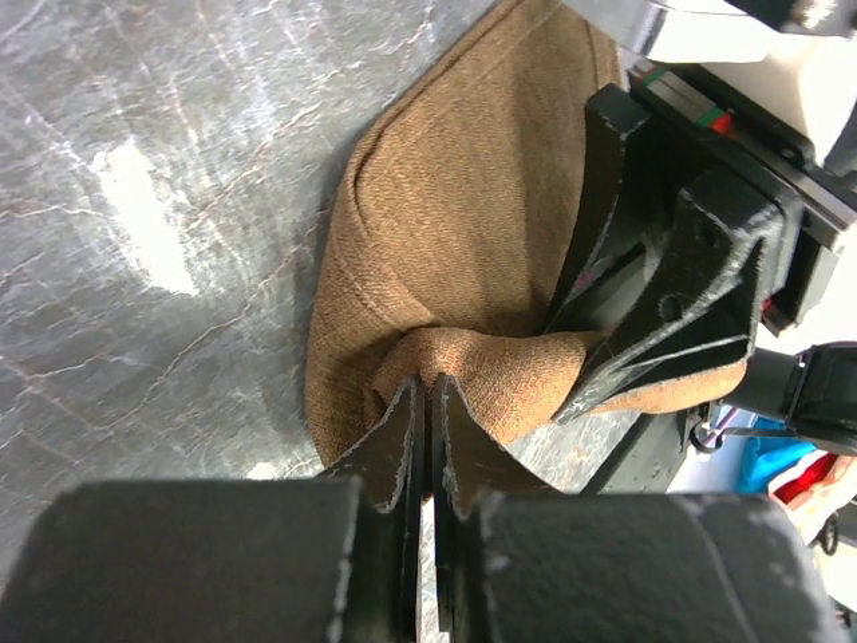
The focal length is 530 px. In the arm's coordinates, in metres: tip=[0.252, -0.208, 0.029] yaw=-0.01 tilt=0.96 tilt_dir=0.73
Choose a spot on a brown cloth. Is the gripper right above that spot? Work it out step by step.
Brown cloth: pixel (457, 208)
Where the gripper would land: (375, 367)
Offset right in the picture ≈ 0.036 m
Offset up in the picture ≈ 0.047 m
Picture right, in the arm's axes = (cos(yaw), sin(yaw)) = (cos(-0.01), sin(-0.01)) = (1.000, -0.010)
Picture up, in the arm's axes = (-sin(yaw), cos(yaw)) = (0.010, 1.000)
Move = offset right × picture right + offset up × picture up = 0.036 × (1.000, -0.010) + 0.047 × (0.010, 1.000) = (0.036, 0.047) m
Goal = tip + move = (0.252, -0.208) + (0.036, 0.047) = (0.288, -0.161) m
Distance to move = √(0.036² + 0.047²) = 0.059 m
Lined up (within 0.02 m)? 0.059 ≥ 0.02, so no
